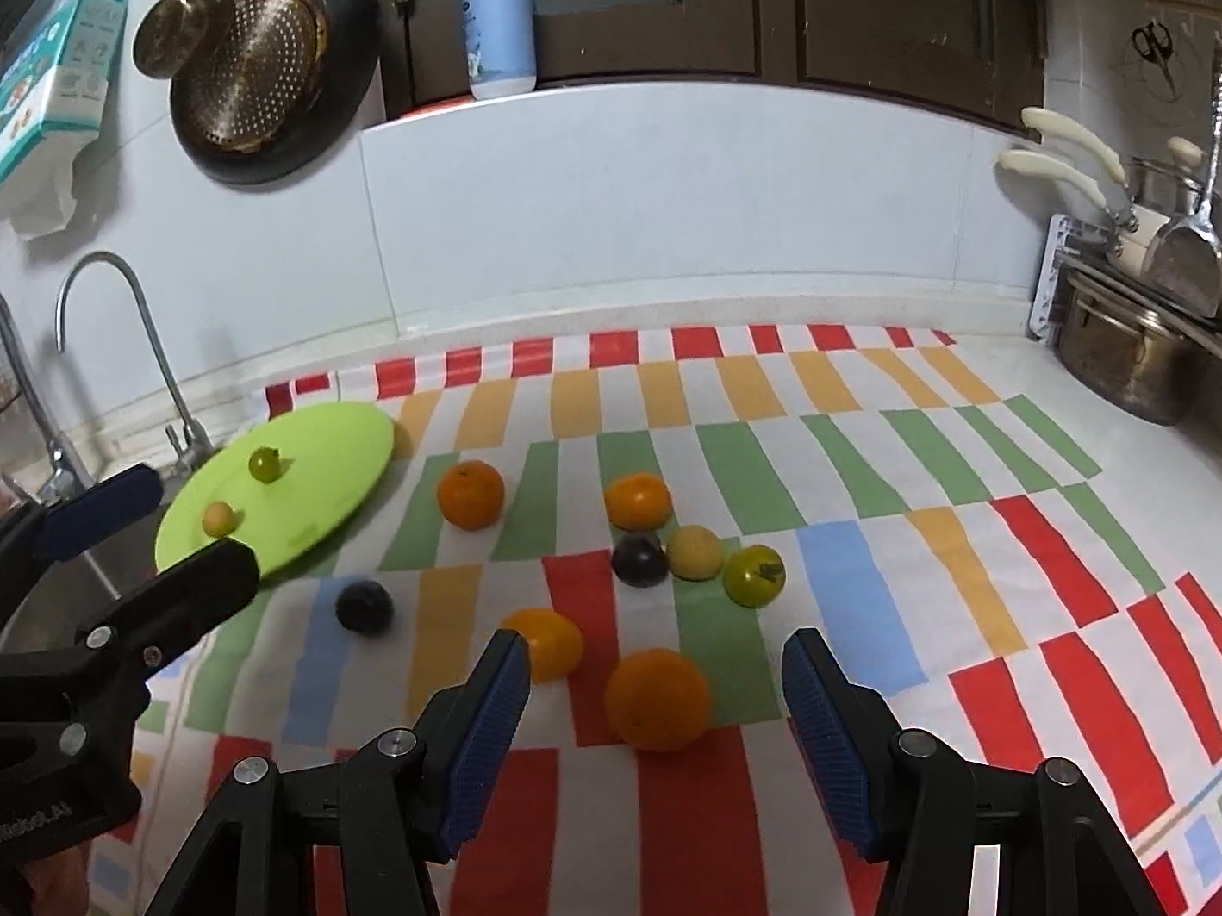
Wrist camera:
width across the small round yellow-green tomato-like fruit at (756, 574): 29mm
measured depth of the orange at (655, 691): 178mm
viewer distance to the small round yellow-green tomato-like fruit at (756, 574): 236mm
